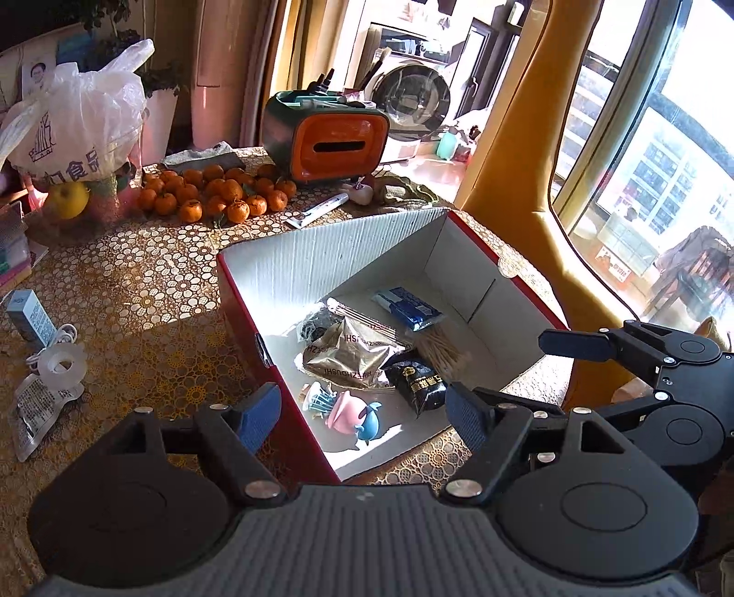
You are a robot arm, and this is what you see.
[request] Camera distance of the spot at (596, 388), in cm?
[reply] ~67.7 cm
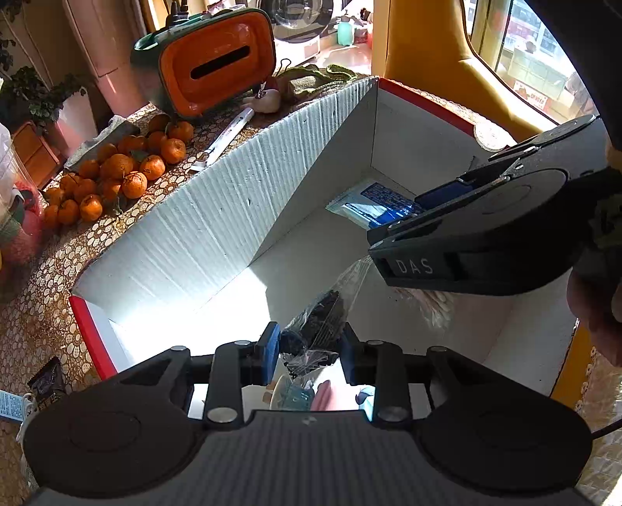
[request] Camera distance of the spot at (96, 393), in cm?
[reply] ~5.7 cm
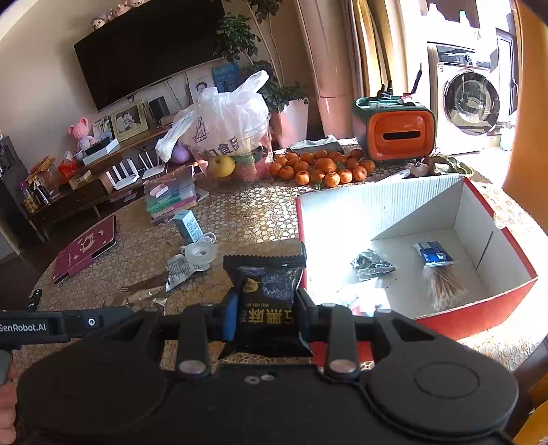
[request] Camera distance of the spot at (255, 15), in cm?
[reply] ~122.3 cm
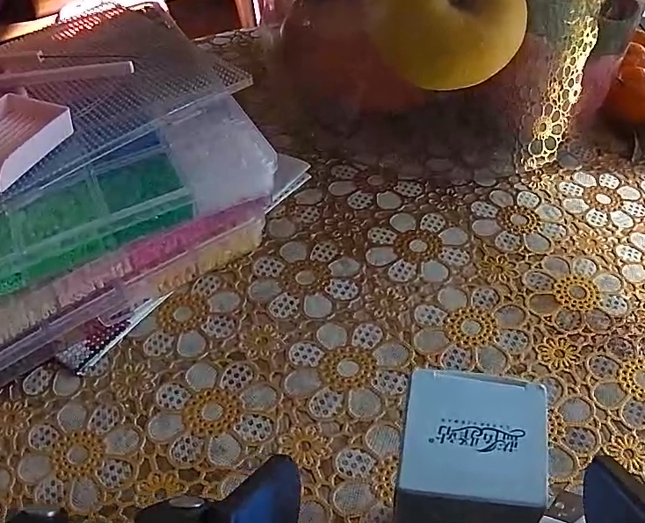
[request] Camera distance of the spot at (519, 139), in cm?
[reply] ~30.3 cm
